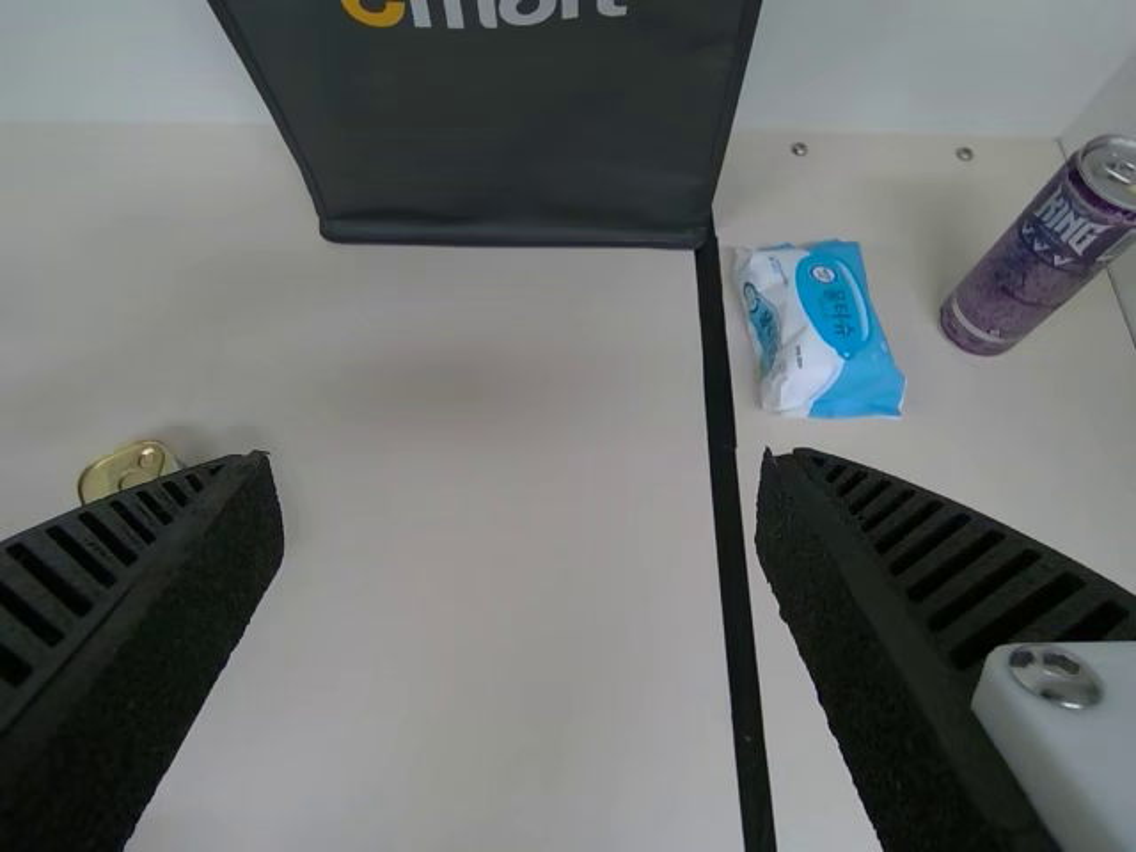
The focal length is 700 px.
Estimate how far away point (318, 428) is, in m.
0.472
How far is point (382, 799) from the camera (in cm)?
37.8
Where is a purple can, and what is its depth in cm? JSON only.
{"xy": [1039, 258], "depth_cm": 41.3}
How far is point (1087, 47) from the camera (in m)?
0.527
